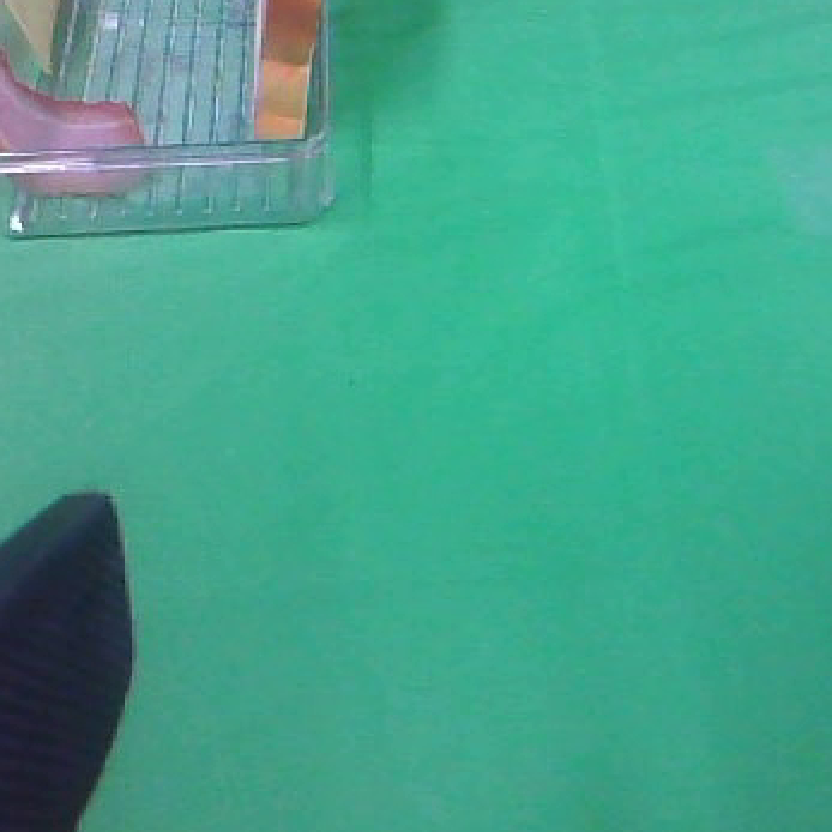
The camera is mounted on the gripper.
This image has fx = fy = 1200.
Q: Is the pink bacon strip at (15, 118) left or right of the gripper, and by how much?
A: 161mm left
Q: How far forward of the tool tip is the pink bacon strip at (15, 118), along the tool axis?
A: 336mm
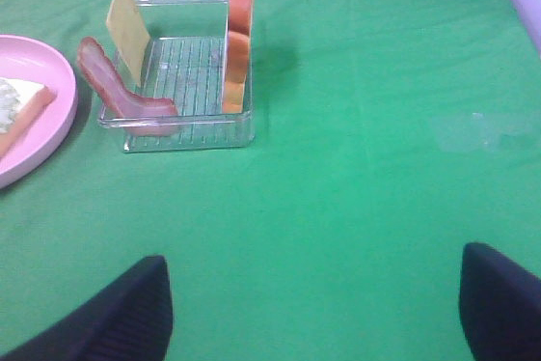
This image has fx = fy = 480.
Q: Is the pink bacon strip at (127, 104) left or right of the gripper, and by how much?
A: 160mm left
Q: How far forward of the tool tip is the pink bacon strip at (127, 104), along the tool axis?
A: 340mm
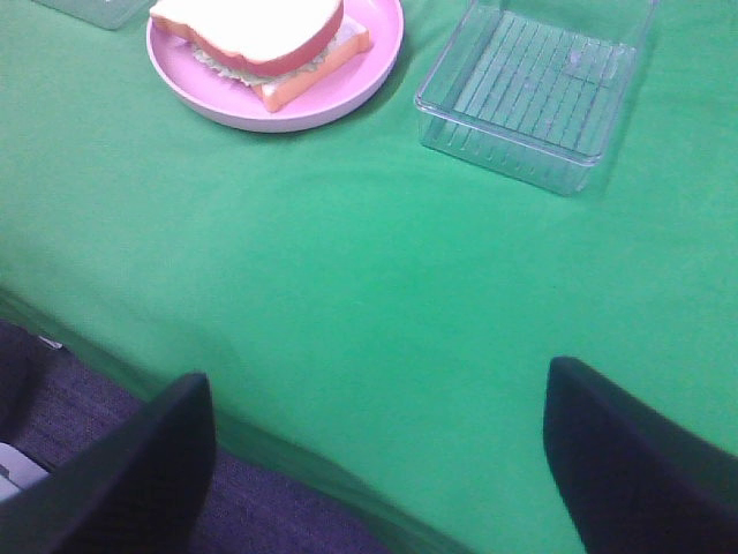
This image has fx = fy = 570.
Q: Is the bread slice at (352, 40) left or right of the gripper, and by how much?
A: 5mm left
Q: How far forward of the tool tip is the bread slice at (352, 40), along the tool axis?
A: 400mm
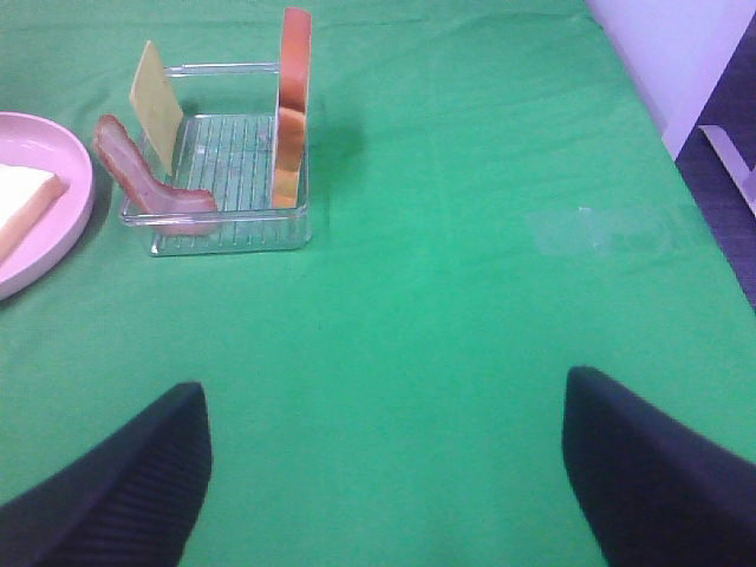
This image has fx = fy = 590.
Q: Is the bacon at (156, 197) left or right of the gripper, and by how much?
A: 160mm left
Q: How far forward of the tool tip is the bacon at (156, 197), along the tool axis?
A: 338mm
